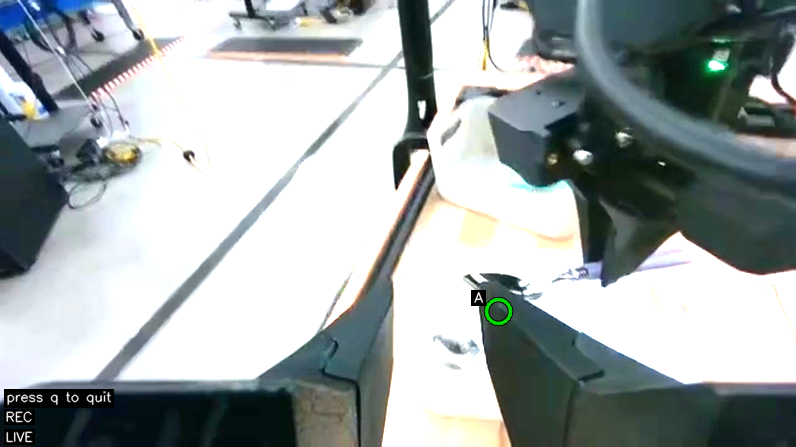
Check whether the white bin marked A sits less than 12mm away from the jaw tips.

no

